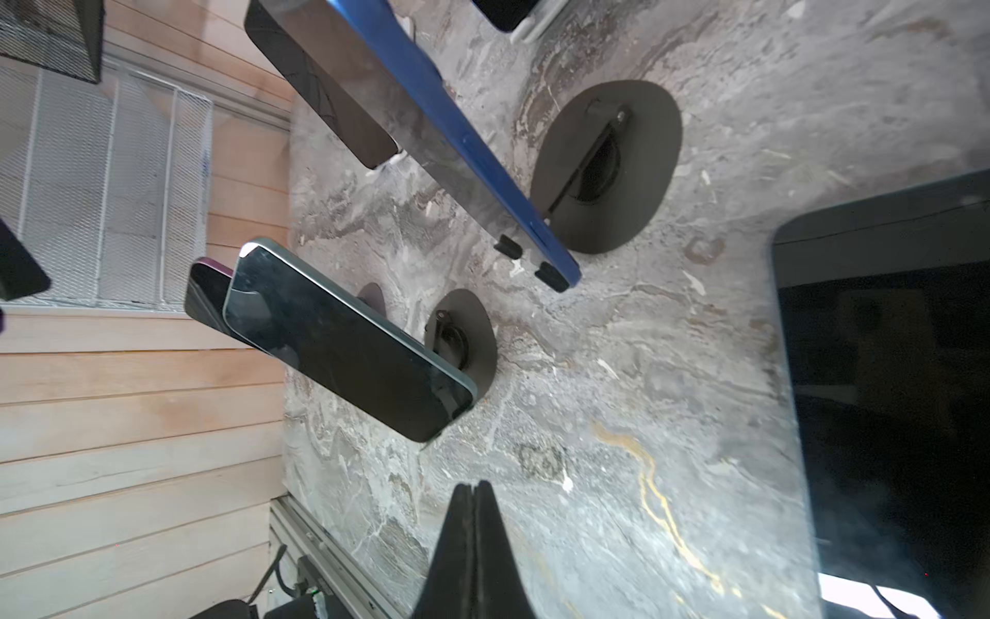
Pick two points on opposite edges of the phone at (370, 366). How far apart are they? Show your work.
Actual size: about 14.3 cm
Edges: (234, 272), (450, 422)
Size in pixels = sqrt((450 - 234)^2 + (422 - 272)^2) = 263 px
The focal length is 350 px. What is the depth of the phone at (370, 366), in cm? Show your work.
Distance from the camera = focal length * actual size / size in pixels = 350 * 14.3 / 263 = 19.0 cm
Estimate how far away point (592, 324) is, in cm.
18.4
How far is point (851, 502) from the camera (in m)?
0.106
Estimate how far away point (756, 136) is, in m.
0.135
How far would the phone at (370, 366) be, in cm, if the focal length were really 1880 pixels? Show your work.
Distance from the camera = focal length * actual size / size in pixels = 1880 * 14.3 / 263 = 102.2 cm
